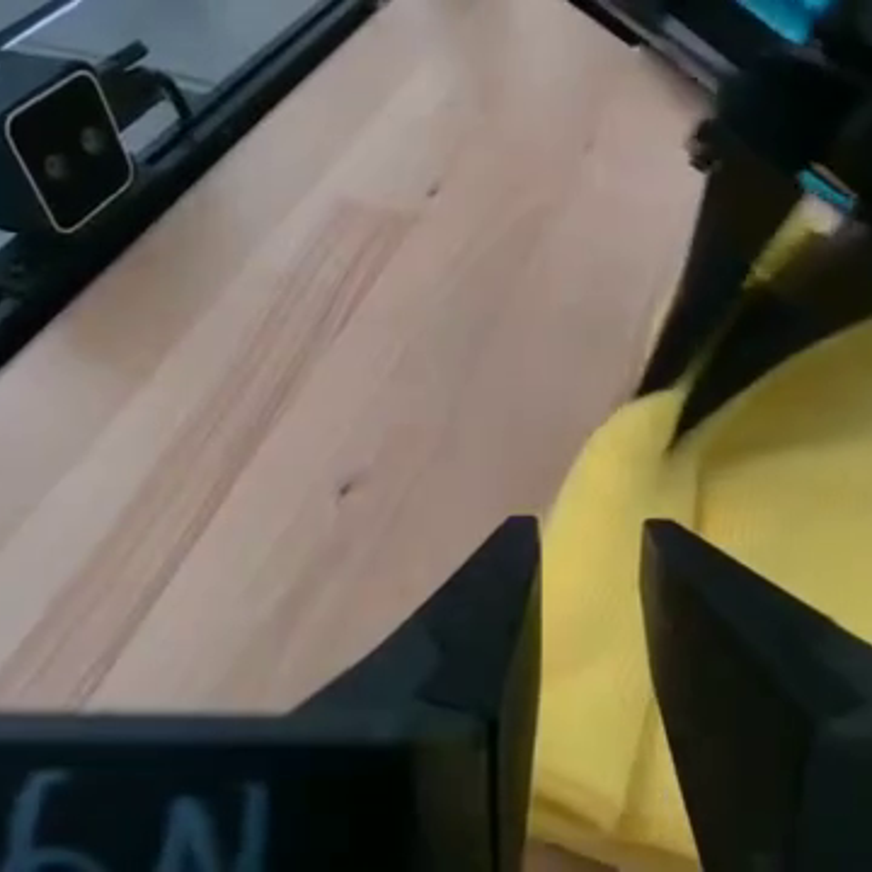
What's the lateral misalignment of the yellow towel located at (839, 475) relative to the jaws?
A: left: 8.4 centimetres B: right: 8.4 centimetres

B: right: 8.4 centimetres

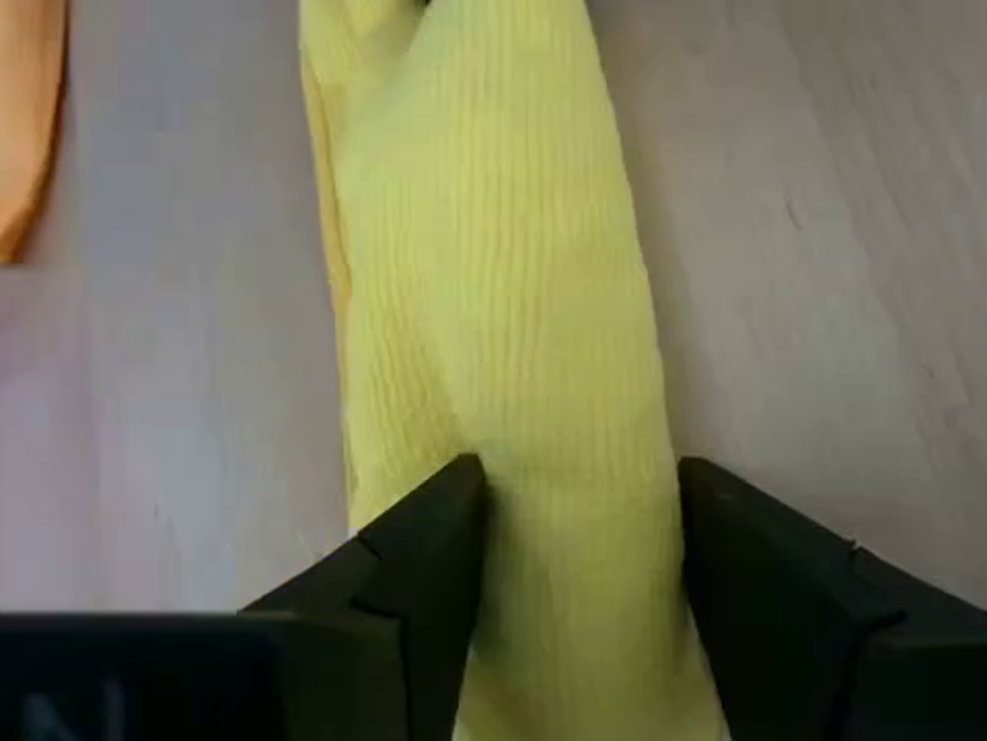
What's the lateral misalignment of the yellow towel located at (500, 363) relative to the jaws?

left: 1.4 centimetres

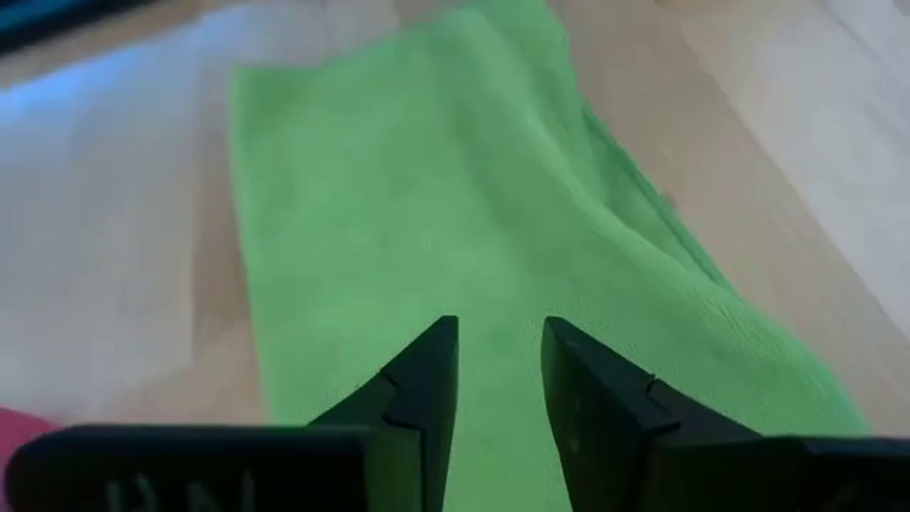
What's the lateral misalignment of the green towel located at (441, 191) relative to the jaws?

left: 1.9 centimetres

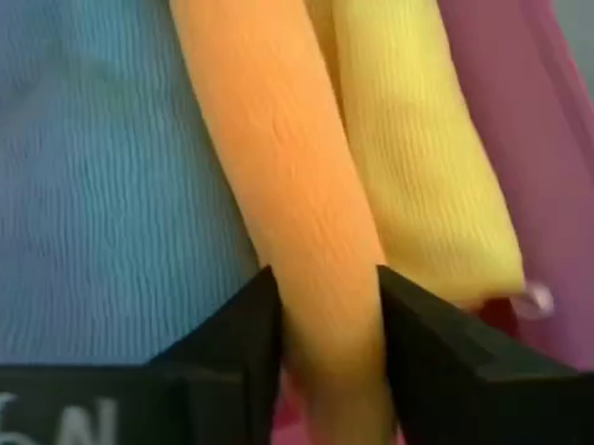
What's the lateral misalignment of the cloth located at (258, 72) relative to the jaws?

left: 1.6 centimetres

